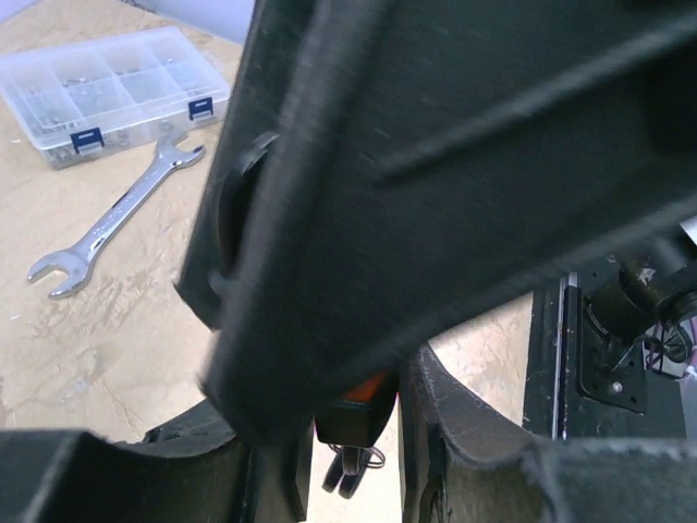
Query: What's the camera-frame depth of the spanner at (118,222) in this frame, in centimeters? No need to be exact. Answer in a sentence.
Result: The distance between the lens and the spanner at (118,222) is 46 centimeters.
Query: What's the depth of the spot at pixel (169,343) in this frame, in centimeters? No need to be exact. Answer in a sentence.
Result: The distance between the lens and the spot at pixel (169,343) is 40 centimeters.
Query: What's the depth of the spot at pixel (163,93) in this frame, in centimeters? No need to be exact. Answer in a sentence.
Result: The distance between the lens and the spot at pixel (163,93) is 52 centimeters.
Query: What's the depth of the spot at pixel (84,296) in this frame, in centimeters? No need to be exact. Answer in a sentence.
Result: The distance between the lens and the spot at pixel (84,296) is 41 centimeters.
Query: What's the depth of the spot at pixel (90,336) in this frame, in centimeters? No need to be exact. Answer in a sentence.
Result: The distance between the lens and the spot at pixel (90,336) is 39 centimeters.
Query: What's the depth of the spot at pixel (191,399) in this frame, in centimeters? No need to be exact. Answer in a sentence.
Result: The distance between the lens and the spot at pixel (191,399) is 38 centimeters.
